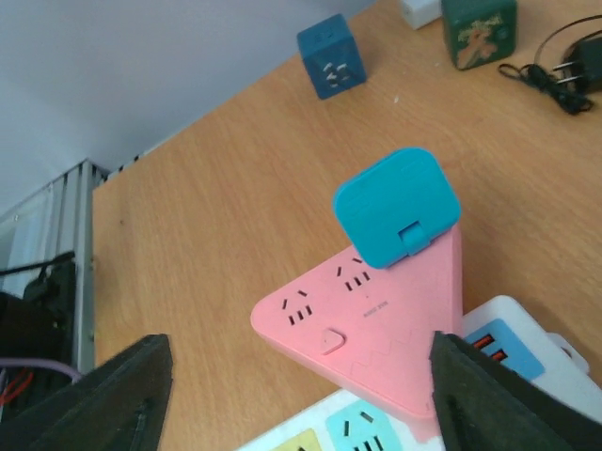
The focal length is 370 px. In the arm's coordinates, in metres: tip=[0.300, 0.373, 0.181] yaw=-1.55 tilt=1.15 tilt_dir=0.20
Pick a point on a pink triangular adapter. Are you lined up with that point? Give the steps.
Pink triangular adapter: pixel (376, 315)
Where the gripper would land if it went straight down: (395, 434)
Error right in the picture ≈ 0.003 m
Error up in the picture ≈ 0.056 m
Picture right, in the arm's axes = (cos(yaw), sin(yaw)) = (cos(-1.55), sin(-1.55)) = (0.021, -1.000)
Picture up, in the arm's axes = (-sin(yaw), cos(yaw)) = (1.000, 0.021)
Move = error right × picture right + error up × picture up = 0.003 × (0.021, -1.000) + 0.056 × (1.000, 0.021) = (0.056, -0.002) m
New position = tip + move = (0.300, 0.373) + (0.056, -0.002) = (0.356, 0.371) m
Distance to move = √(0.056² + (-0.002)²) = 0.056 m
Lined up (within 0.02 m)? 0.056 ≥ 0.02, so no
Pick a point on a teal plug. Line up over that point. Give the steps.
Teal plug: pixel (397, 205)
Where the gripper would land if it went straight down: (395, 434)
Error right in the picture ≈ 0.028 m
Error up in the picture ≈ 0.105 m
Picture right, in the arm's axes = (cos(yaw), sin(yaw)) = (cos(-1.55), sin(-1.55)) = (0.021, -1.000)
Picture up, in the arm's axes = (-sin(yaw), cos(yaw)) = (1.000, 0.021)
Move = error right × picture right + error up × picture up = 0.028 × (0.021, -1.000) + 0.105 × (1.000, 0.021) = (0.106, -0.026) m
New position = tip + move = (0.300, 0.373) + (0.106, -0.026) = (0.406, 0.347) m
Distance to move = √(0.106² + (-0.026)²) = 0.109 m
Lined up before the move (within 0.02 m)? 0.109 ≥ 0.02, so no
